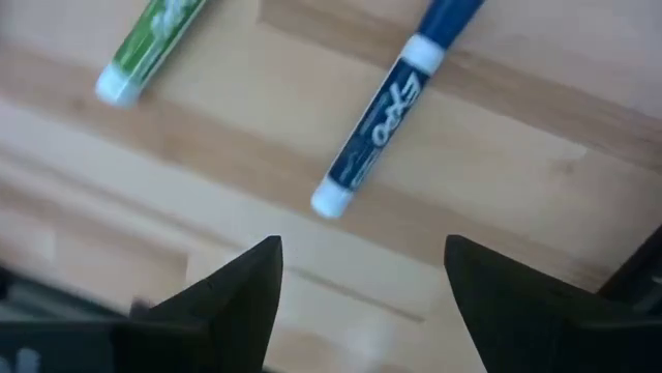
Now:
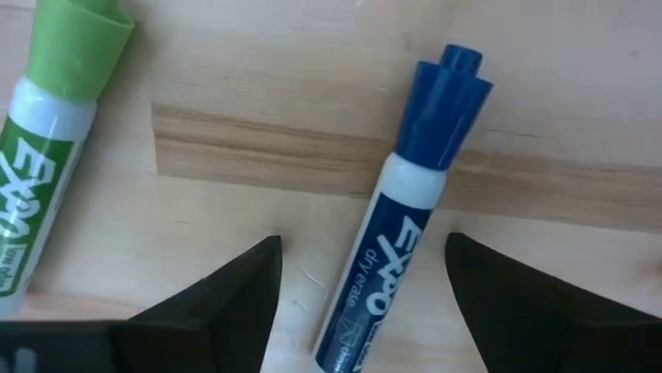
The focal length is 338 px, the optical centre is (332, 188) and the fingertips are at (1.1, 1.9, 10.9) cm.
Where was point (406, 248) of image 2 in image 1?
[407, 96]
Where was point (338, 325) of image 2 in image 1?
[350, 147]
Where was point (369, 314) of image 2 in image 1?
[372, 141]
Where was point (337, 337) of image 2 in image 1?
[347, 155]
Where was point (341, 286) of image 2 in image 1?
[359, 121]
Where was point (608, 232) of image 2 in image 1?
[538, 128]
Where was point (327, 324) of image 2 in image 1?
[343, 147]
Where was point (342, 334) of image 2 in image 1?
[351, 153]
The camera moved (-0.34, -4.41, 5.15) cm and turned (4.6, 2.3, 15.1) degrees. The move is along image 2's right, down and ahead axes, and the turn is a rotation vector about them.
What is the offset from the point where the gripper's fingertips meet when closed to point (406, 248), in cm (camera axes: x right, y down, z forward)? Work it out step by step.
Same point in image 1: (407, 96)
Lens distortion: small
Without the rotation = (407, 96) rotated by (-4.6, -2.3, -15.1) degrees = (369, 111)
Shift in y = 111 - 248 = -137 px
Pixels from centre = 111 - 188 = -77 px
Depth = (focal length * move down - pixels from centre * move ahead) / shift = (338 * (-4.41) - (-77) * 5.15) / (-137) = (-1490.58 - (-396.55)) / (-137) = -1094.03 / (-137) = 8.0 cm
Right of the camera = (x - centre x) * depth / focal length = (406 - 332) * 8.0 / 338 = 1.8 cm
Down from the camera = (y - centre y) * depth / focal length = (248 - 188) * 8.0 / 338 = 1.4 cm
From the fingertips = (right, down, depth) - fingertips = (1.8, 1.4, 8.0) - (1.1, 1.9, 10.9) = (0.7, -0.5, -2.9) cm
Between the fingers? maybe
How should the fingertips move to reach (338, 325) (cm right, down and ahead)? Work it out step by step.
Same point in image 1: (350, 147)
Lens distortion: small
Without the rotation = (350, 147) rotated by (-4.6, -2.3, -15.1) degrees = (329, 173)
Shift in y = 173 - 325 = -152 px
Pixels from centre = 173 - 188 = -15 px
Depth = (focal length * move down - pixels from centre * move ahead) / shift = (338 * (-4.41) - (-15) * 5.15) / (-152) = (-1490.58 - (-77.25)) / (-152) = -1413.33 / (-152) = 9.3 cm
Right of the camera = (x - centre x) * depth / focal length = (338 - 332) * 9.3 / 338 = 0.2 cm
Down from the camera = (y - centre y) * depth / focal length = (325 - 188) * 9.3 / 338 = 3.8 cm
From the fingertips = (right, down, depth) - fingertips = (0.2, 3.8, 9.3) - (1.1, 1.9, 10.9) = (-0.9, 1.9, -1.6) cm
Between the fingers? maybe
